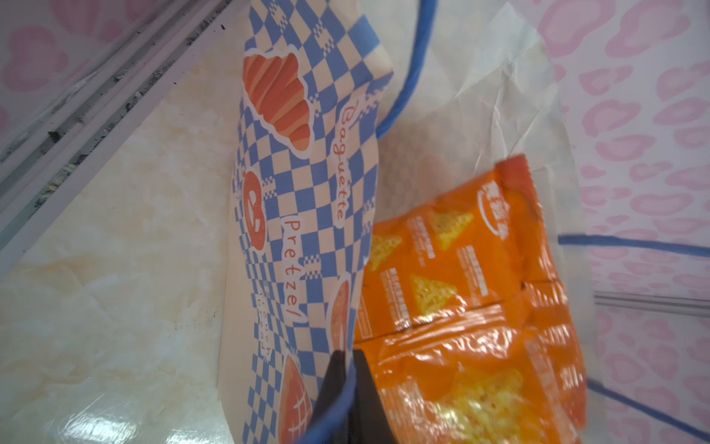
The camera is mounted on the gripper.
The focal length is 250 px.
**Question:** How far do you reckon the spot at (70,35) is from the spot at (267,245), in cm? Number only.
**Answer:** 31.0

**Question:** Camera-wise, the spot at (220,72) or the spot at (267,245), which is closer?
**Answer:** spot at (267,245)

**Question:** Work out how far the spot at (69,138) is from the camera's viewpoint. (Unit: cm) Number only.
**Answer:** 26.9

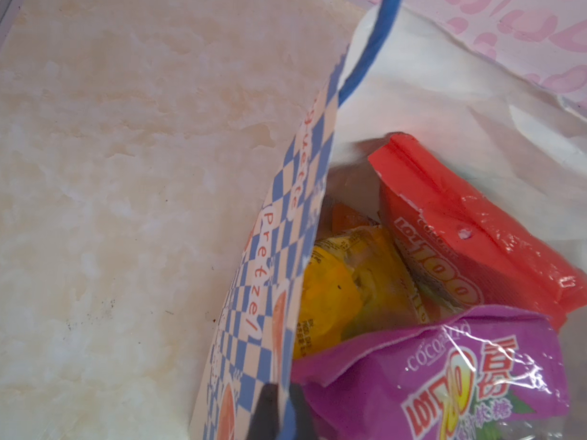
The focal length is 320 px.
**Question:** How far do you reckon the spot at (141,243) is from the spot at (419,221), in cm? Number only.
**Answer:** 25.3

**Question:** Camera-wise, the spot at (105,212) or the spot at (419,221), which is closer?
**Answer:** spot at (419,221)

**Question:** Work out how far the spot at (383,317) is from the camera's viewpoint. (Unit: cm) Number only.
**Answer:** 22.3

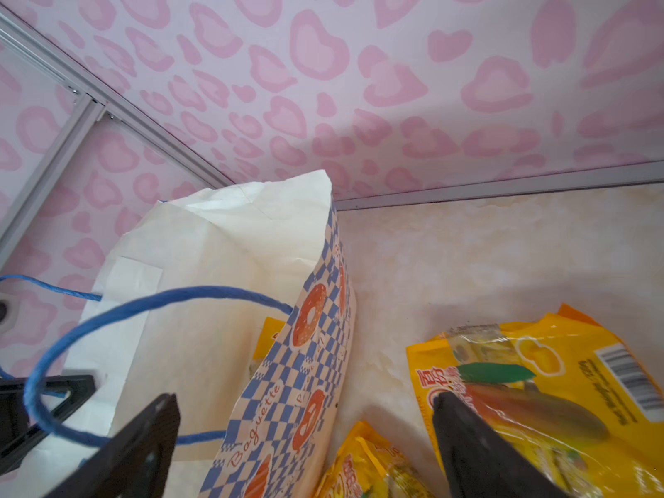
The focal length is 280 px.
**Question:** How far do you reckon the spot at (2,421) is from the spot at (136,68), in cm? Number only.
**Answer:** 45.3

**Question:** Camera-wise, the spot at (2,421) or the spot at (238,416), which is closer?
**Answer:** spot at (238,416)

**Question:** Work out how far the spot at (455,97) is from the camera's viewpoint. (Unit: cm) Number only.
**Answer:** 32.0

